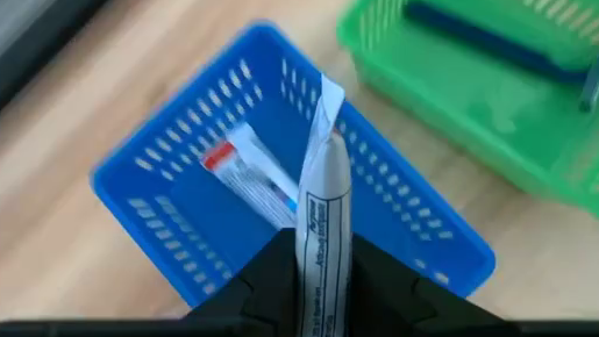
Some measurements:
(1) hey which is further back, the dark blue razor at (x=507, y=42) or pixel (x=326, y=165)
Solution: dark blue razor at (x=507, y=42)
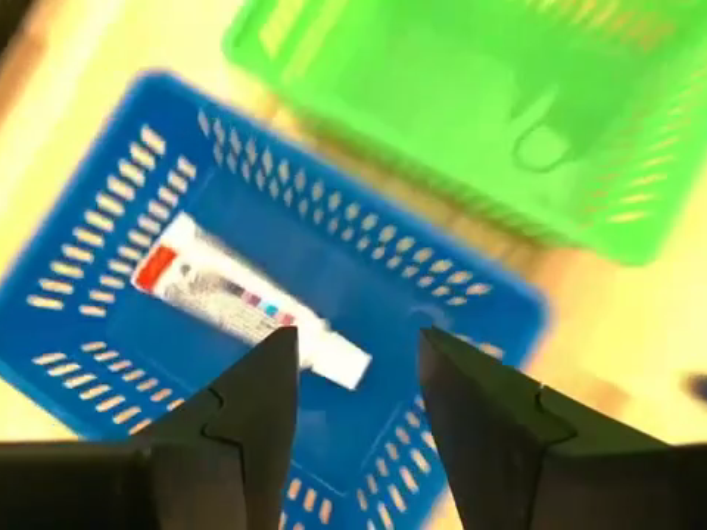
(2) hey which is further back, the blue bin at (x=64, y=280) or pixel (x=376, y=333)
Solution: pixel (x=376, y=333)
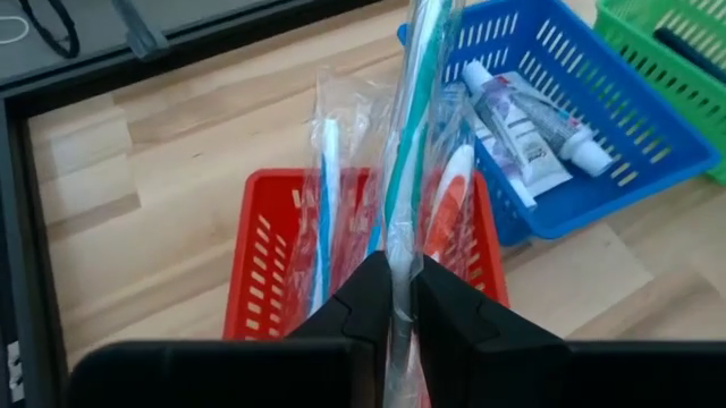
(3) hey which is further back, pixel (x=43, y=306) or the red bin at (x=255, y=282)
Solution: pixel (x=43, y=306)
